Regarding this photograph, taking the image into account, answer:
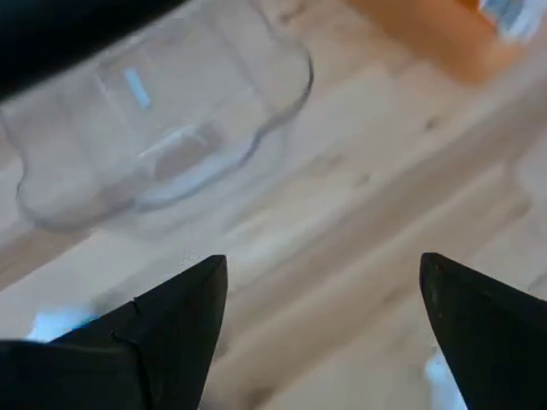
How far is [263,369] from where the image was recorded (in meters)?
0.27

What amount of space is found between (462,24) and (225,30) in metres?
0.20

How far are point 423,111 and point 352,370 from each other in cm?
22.3

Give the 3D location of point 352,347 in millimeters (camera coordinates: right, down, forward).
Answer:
(60, 108, 274)

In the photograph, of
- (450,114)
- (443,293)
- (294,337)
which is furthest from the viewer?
(450,114)

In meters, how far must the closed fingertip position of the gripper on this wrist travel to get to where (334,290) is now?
0.18

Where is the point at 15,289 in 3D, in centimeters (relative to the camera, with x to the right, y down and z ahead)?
(-19.4, 6.4, 28.5)

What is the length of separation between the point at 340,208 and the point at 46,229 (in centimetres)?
23.2

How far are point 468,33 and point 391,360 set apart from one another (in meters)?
0.26

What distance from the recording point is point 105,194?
301mm

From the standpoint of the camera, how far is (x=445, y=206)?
29.7 centimetres

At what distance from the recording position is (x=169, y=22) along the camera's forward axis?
335 millimetres

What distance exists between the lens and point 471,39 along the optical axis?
28.0 centimetres

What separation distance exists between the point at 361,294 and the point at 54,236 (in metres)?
0.24

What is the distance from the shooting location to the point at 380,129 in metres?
0.31

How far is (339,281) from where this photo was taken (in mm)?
285

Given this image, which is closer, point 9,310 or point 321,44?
point 9,310

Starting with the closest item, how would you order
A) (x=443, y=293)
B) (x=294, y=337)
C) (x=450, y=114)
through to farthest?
1. (x=443, y=293)
2. (x=294, y=337)
3. (x=450, y=114)

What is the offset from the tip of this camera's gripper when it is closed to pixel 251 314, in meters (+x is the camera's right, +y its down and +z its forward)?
(-0.033, 0.063, 0.172)

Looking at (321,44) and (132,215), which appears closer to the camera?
(132,215)

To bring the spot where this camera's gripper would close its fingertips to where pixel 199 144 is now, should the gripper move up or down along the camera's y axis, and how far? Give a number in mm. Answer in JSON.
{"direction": "up", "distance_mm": 71}

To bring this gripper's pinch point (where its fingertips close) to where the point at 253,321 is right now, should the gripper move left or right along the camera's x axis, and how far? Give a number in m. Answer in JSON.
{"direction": "left", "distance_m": 0.031}

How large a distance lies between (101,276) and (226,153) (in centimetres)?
13.5

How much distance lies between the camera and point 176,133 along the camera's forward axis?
1.024 ft

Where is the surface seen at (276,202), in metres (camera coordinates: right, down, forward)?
(0.003, -0.002, 0.299)

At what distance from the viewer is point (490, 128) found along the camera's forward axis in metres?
0.31

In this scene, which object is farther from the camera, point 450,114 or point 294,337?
point 450,114
